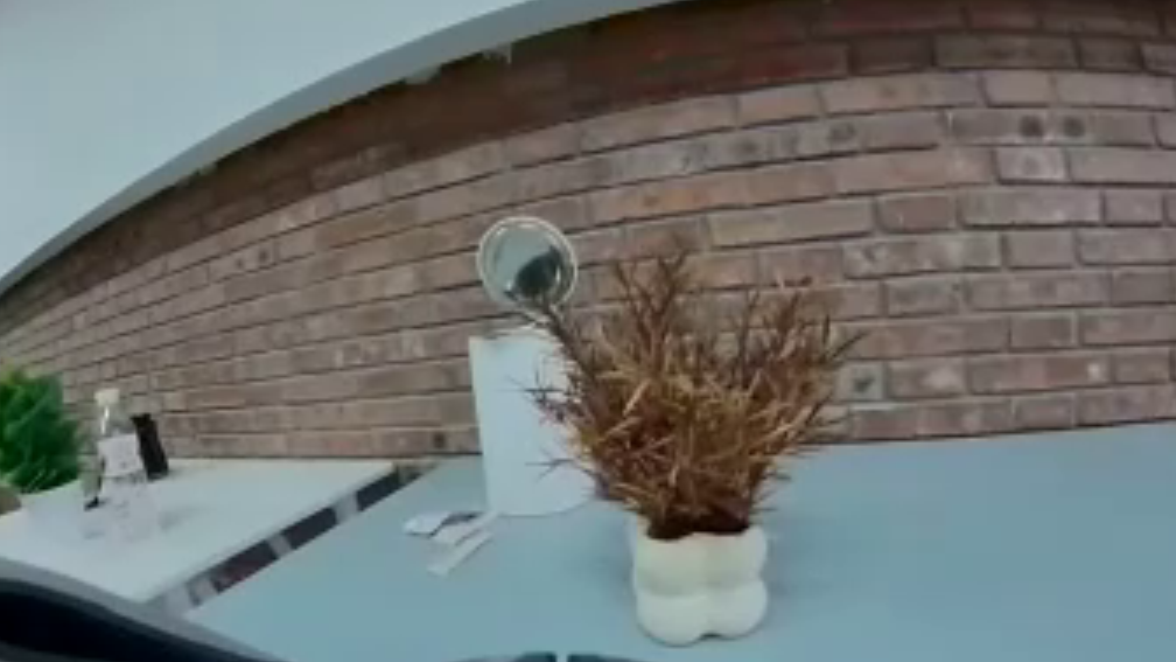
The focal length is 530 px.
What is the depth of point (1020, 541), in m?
0.37
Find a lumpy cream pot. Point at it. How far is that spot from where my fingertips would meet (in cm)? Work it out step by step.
Where the fingertips would meet: pixel (526, 648), depth ≈ 10.7 cm
Lumpy cream pot: pixel (701, 586), depth ≈ 33.3 cm
Forward = object depth − fingertip depth = 33.3 − 10.7 = 22.6 cm
Right of the fingertips ≈ 10.2 cm
Down from the fingertips ≈ 7.1 cm
Distance = √(forward² + right² + down²) = √(22.6² + 10.2² + 7.1²) = 25.8 cm
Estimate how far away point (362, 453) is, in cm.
103.3
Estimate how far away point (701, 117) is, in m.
0.71
